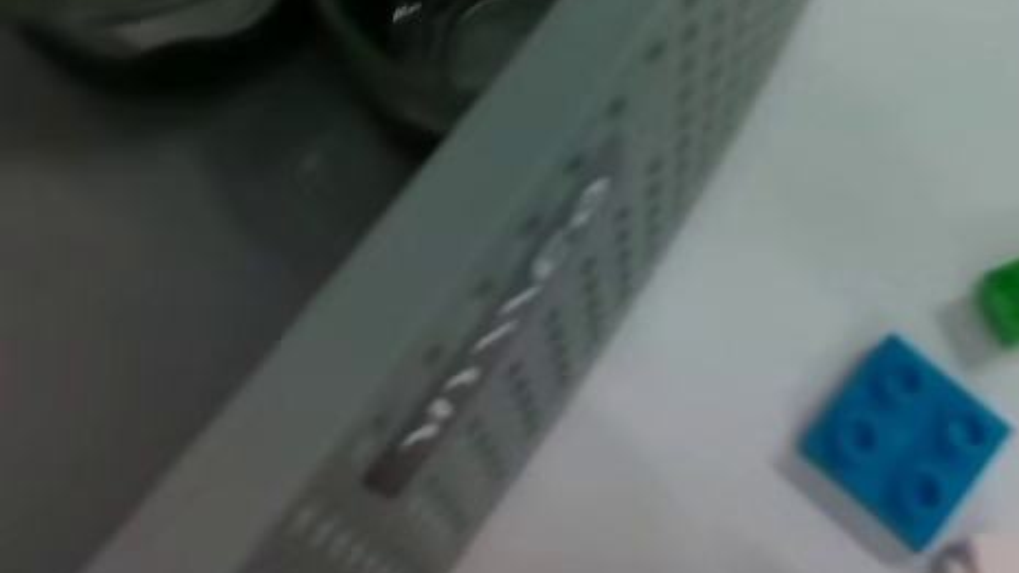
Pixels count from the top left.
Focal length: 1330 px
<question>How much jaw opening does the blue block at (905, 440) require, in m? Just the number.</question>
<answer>0.031</answer>
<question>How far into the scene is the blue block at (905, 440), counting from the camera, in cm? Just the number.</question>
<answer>27.5</answer>
